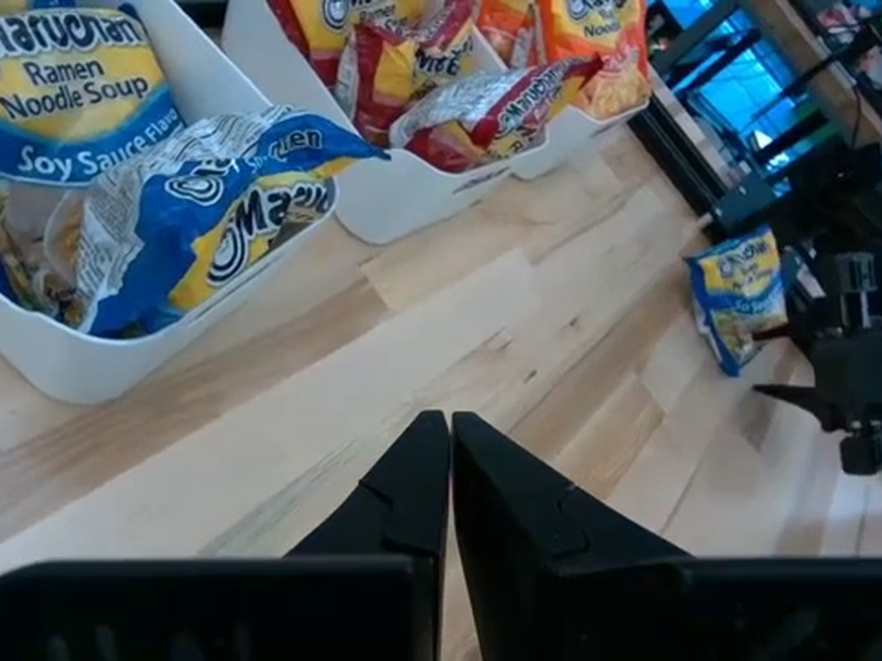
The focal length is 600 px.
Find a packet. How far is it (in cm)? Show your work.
Pixel: (737, 281)
Edges: (729, 240), (751, 359)
Span in the image = √((751 - 729)² + (359 - 240)²) = 121 px
Real span ≈ 11.8 cm
Distance = focal length · real span / span in the image = 600 · 11.8 / 121 = 58.5 cm
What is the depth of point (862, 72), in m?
1.480
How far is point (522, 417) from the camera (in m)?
0.402
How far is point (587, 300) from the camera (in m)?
0.508
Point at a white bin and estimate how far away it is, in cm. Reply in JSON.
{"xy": [83, 368], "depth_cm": 21.4}
